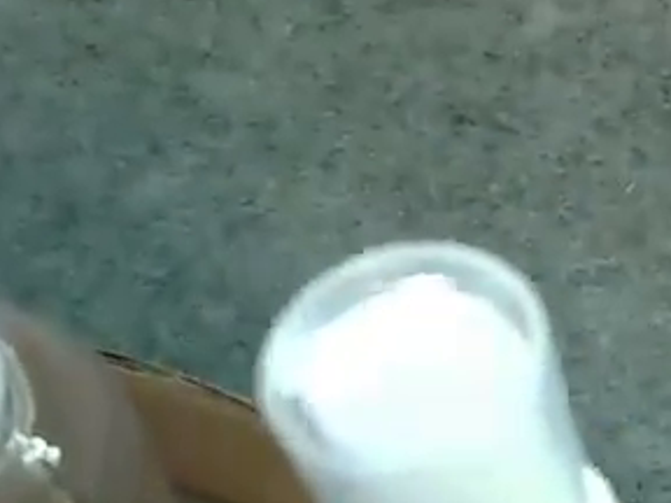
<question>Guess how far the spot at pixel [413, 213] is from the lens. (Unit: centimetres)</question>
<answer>Roughly 23.9 centimetres from the viewpoint.</answer>
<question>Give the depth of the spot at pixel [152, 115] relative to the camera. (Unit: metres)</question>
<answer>About 0.254 metres from the camera.</answer>
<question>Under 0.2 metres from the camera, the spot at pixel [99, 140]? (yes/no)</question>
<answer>no</answer>
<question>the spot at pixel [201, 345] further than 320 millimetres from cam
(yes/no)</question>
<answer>no</answer>
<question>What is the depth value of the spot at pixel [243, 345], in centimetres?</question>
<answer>22.3 centimetres from the camera.</answer>
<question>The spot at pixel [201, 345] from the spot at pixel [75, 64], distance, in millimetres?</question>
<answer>roughly 80 millimetres</answer>
